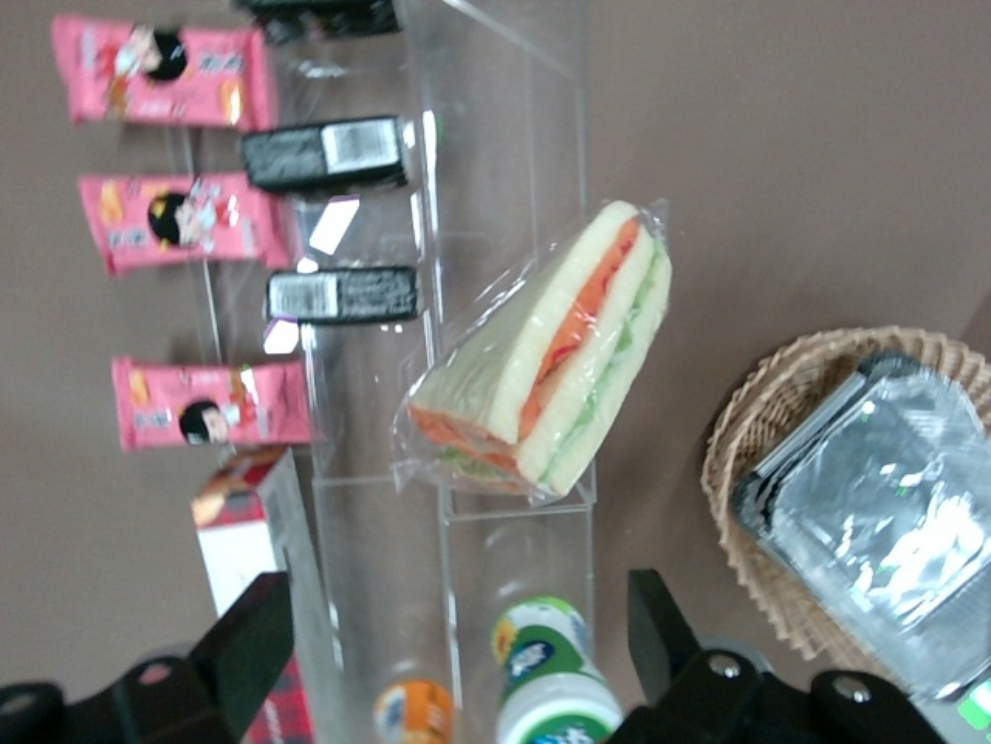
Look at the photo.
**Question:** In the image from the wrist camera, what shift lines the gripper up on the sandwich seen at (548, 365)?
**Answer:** 26 millimetres to the right, 49 millimetres up

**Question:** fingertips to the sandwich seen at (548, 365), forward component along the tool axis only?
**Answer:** 62 millimetres

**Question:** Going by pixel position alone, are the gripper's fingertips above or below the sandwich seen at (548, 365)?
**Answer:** below

